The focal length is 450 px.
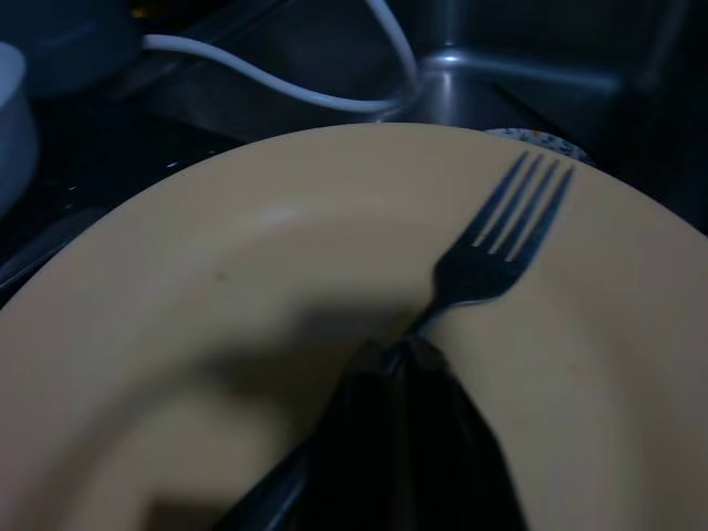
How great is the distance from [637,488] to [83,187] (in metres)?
0.238

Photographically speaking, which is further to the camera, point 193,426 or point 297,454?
point 193,426

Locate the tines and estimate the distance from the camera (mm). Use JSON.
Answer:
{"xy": [520, 210], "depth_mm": 142}

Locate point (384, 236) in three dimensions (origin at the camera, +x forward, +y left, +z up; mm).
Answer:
(149, -9, 9)

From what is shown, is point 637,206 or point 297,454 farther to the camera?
point 637,206

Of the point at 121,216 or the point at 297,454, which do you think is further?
the point at 121,216

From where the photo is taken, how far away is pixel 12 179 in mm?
193

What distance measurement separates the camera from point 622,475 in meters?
0.099

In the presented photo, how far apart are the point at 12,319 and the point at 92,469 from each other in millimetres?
50

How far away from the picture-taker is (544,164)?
0.487ft

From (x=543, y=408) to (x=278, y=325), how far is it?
7.6cm

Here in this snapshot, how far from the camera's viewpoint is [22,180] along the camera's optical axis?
0.201m

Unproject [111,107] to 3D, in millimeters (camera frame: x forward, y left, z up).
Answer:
(261, 145, 91)

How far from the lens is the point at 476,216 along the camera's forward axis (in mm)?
141

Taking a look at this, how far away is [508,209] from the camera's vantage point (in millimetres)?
142

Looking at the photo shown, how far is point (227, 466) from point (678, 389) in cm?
10.9

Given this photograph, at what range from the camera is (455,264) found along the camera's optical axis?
13.6 centimetres

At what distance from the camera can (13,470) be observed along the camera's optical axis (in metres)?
0.105
